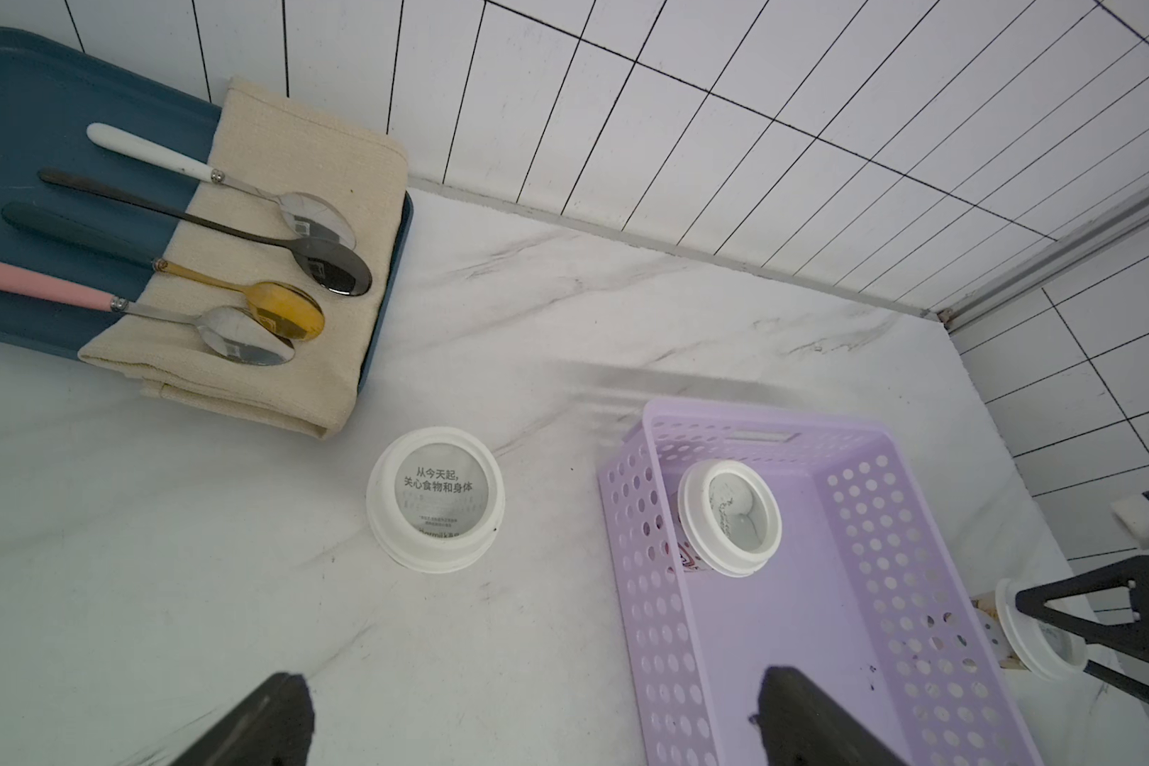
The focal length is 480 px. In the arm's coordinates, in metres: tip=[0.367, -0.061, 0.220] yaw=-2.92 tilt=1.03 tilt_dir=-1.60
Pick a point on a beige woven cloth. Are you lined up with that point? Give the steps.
Beige woven cloth: pixel (286, 147)
Going straight down, the gripper lands at: (376, 698)
Error right in the image ~ -0.120 m
Error up in the image ~ 0.343 m
Image right, in the arm's axes = (cos(yaw), sin(yaw)) = (cos(-2.92), sin(-2.92)) = (-0.976, -0.220)
Image up, in the arm's axes = (-sin(yaw), cos(yaw)) = (0.220, -0.976)
Move = error right * image right + error up * image up = -0.120 * (-0.976, -0.220) + 0.343 * (0.220, -0.976) = (0.193, -0.308) m
Target = tip + move = (0.367, -0.061) + (0.193, -0.308) = (0.560, -0.369) m
Length of the move = sqrt(0.193**2 + (-0.308)**2) = 0.363 m
Lined up (within 0.02 m)? 0.363 >= 0.02, so no
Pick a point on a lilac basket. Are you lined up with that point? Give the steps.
Lilac basket: pixel (854, 608)
Going straight down, the gripper lands at: (376, 698)
Error right in the image ~ 0.391 m
Error up in the image ~ 0.065 m
Image right, in the arm's axes = (cos(yaw), sin(yaw)) = (cos(-2.92), sin(-2.92)) = (-0.976, -0.220)
Image up, in the arm's axes = (-sin(yaw), cos(yaw)) = (0.220, -0.976)
Move = error right * image right + error up * image up = 0.391 * (-0.976, -0.220) + 0.065 * (0.220, -0.976) = (-0.367, -0.149) m
Target = tip + move = (0.367, -0.061) + (-0.367, -0.149) = (0.000, -0.210) m
Length of the move = sqrt((-0.367)**2 + (-0.149)**2) = 0.396 m
Lined up (within 0.02 m)? 0.396 >= 0.02, so no
